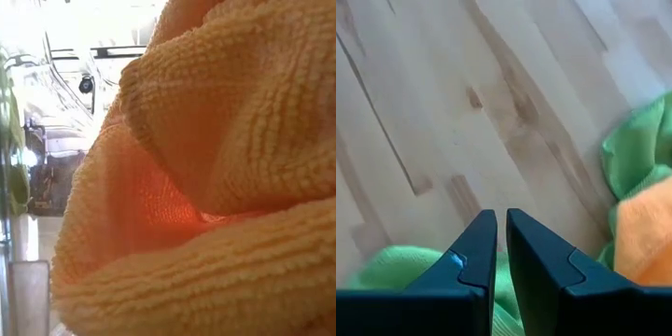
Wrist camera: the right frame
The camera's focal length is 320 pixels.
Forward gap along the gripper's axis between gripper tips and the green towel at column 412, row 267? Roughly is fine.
~10 centimetres

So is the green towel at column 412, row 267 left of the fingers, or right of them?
left

